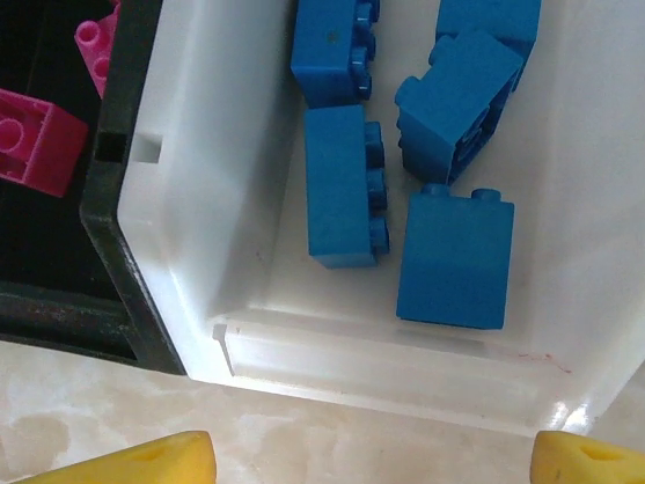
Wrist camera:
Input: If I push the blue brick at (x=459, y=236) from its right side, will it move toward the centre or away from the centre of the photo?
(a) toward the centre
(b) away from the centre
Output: a
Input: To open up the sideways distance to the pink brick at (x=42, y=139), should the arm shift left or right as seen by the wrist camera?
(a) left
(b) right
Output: b
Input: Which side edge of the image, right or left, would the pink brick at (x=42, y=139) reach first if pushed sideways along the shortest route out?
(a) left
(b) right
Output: a
